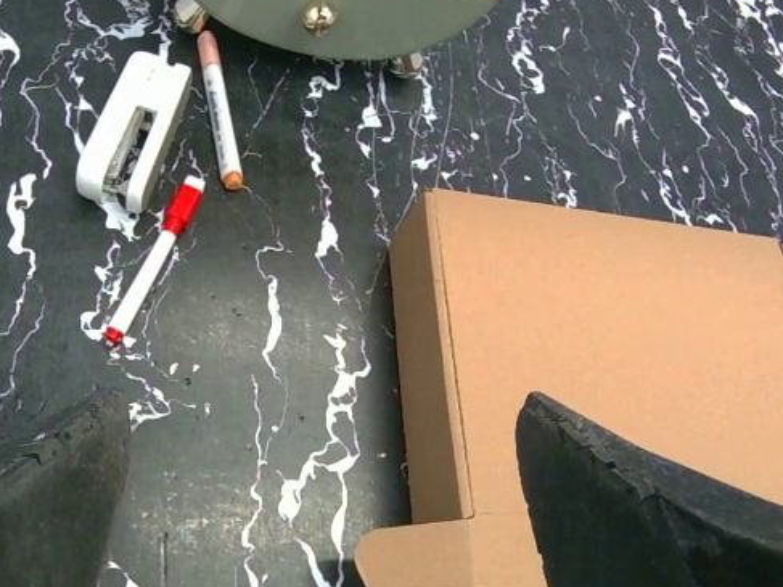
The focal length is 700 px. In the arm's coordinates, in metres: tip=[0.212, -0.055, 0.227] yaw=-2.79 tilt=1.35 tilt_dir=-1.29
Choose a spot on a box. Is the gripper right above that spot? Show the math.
Box: at (642, 317)
Spot straight below the gripper: (200, 548)
Offset right in the image ≈ 0.230 m
Offset up in the image ≈ 0.123 m
Image right, in the arm's axes = (cos(yaw), sin(yaw)) = (cos(-2.79), sin(-2.79)) = (-0.939, -0.344)
Image up, in the arm's axes = (-sin(yaw), cos(yaw)) = (0.344, -0.939)
Move = offset right * image right + offset up * image up = 0.230 * (-0.939, -0.344) + 0.123 * (0.344, -0.939) = (-0.174, -0.195) m
Target = tip + move = (0.212, -0.055) + (-0.174, -0.195) = (0.038, -0.250) m
Length of the move = sqrt((-0.174)^2 + (-0.195)^2) = 0.261 m
Lined up (within 0.02 m)? 0.261 >= 0.02, so no
